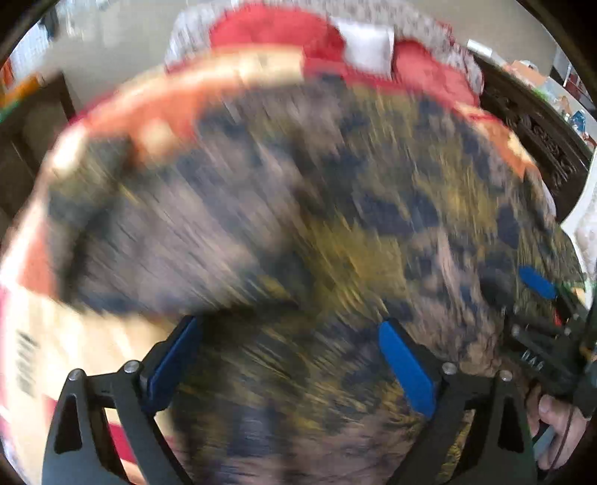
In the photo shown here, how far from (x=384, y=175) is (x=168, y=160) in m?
0.19

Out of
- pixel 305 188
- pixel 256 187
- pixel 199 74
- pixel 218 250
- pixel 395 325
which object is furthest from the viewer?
pixel 199 74

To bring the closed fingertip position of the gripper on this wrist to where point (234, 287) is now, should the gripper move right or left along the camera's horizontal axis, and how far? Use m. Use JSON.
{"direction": "left", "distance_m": 0.025}

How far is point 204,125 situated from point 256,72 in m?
0.14

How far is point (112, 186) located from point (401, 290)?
245 millimetres

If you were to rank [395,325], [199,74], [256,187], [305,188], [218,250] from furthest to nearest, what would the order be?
[199,74], [305,188], [256,187], [218,250], [395,325]

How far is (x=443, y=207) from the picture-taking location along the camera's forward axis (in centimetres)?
16.3

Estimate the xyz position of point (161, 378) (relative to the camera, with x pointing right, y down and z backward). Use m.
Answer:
(-0.046, 0.045, -0.065)

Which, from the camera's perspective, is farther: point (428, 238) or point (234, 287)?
point (428, 238)

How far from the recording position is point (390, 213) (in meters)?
0.17

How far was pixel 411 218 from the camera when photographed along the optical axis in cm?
16.4

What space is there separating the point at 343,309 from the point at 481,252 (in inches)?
5.54

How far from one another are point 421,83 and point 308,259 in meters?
0.84

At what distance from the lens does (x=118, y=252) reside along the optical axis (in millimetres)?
134

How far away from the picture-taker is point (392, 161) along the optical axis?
0.596ft

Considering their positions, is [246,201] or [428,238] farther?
[428,238]

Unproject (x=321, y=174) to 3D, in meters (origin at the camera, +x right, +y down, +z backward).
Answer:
(0.026, -0.065, -0.178)

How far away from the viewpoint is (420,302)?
0.438 ft

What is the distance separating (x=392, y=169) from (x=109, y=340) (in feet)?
0.86

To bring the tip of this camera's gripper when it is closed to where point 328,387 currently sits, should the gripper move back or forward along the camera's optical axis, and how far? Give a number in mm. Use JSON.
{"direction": "back", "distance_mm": 22}

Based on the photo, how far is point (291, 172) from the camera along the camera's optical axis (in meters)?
0.14

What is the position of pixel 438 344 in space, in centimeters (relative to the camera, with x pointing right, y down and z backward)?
(9.7, 5.8, -11.6)

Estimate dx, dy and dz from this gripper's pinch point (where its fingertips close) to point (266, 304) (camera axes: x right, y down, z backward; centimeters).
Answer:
(-1.2, -0.8, 1.1)

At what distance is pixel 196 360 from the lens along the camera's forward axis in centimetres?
10.6

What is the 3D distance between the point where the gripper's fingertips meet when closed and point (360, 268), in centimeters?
5.6

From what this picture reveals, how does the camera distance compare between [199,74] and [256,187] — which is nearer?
[256,187]

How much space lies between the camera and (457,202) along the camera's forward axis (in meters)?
0.16
